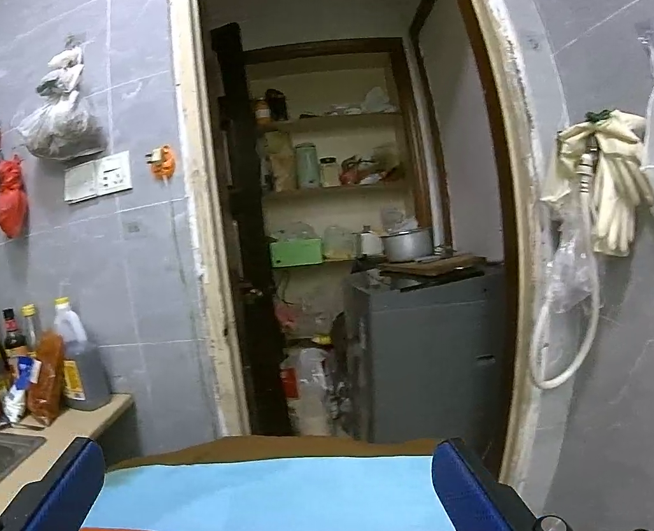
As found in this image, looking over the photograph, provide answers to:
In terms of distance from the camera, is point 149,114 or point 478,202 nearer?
point 149,114

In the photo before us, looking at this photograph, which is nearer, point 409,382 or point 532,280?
point 532,280

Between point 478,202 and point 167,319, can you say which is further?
point 478,202

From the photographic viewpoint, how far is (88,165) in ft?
2.397

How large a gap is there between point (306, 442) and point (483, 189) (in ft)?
3.902

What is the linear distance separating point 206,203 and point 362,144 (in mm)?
1504

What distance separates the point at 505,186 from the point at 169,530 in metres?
0.939

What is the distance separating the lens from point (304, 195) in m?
2.116

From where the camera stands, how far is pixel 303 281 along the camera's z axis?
2100mm

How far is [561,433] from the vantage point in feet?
2.647

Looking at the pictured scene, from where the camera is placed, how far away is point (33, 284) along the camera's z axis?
0.758m

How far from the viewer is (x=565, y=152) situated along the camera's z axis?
2.084 ft

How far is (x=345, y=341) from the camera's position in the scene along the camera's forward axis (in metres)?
1.711

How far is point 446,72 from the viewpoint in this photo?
4.926ft

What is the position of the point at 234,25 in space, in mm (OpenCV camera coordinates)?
(-359, -1097, 1491)

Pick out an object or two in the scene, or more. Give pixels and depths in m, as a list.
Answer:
- doorway (345, 186): 2.025 m

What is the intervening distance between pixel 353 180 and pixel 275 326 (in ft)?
2.969

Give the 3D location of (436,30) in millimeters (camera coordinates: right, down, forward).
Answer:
(518, -1054, 1469)
